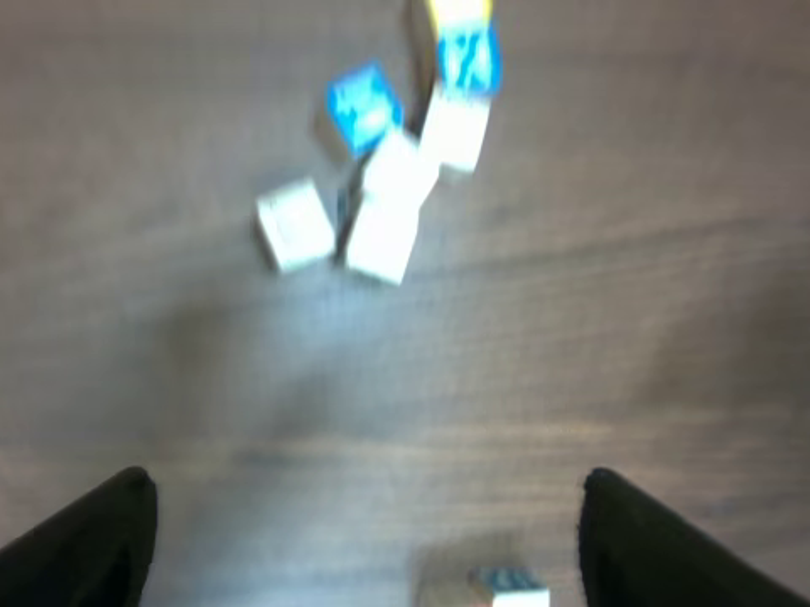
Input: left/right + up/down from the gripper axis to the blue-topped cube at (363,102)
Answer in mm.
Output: right 2 mm; up 45 mm
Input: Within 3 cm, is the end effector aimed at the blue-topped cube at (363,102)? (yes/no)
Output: no
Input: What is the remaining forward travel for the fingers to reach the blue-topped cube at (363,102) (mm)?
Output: ~204 mm
